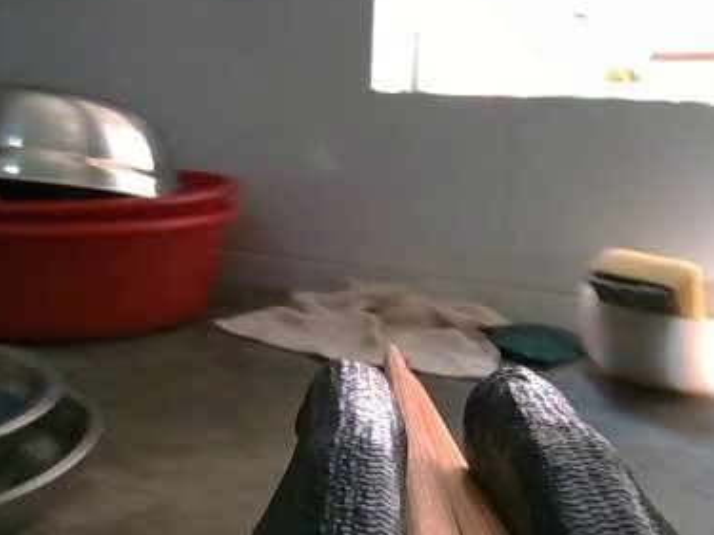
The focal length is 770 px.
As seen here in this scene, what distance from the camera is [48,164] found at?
571mm

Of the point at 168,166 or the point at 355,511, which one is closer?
the point at 355,511

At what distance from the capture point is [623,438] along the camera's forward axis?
1.423ft

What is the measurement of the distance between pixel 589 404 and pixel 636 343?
0.177 feet

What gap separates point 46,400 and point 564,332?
43.3 cm

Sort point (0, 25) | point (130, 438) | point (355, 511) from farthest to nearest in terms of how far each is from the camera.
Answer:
1. point (0, 25)
2. point (130, 438)
3. point (355, 511)

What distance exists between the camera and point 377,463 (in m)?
0.071

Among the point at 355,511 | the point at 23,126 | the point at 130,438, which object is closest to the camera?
the point at 355,511

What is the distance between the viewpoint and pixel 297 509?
0.066 metres

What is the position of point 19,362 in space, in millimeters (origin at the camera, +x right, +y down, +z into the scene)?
(-156, 44, 355)

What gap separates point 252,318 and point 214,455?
0.889 feet

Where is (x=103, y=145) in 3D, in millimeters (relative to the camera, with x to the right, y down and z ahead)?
(-191, -91, 594)

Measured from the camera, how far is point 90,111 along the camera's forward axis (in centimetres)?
59.7

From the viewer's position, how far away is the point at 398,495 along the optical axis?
68 mm

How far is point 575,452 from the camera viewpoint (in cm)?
7.2

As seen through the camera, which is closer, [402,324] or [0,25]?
[402,324]

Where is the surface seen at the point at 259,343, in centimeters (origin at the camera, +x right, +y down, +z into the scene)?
(-7.4, 5.9, 59.4)

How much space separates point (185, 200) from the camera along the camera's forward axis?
1.893 ft

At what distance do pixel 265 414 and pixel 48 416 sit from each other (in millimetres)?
158

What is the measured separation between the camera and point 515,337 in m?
0.599

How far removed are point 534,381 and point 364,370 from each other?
0.79 inches

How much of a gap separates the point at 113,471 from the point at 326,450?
322mm

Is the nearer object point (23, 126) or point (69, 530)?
point (69, 530)
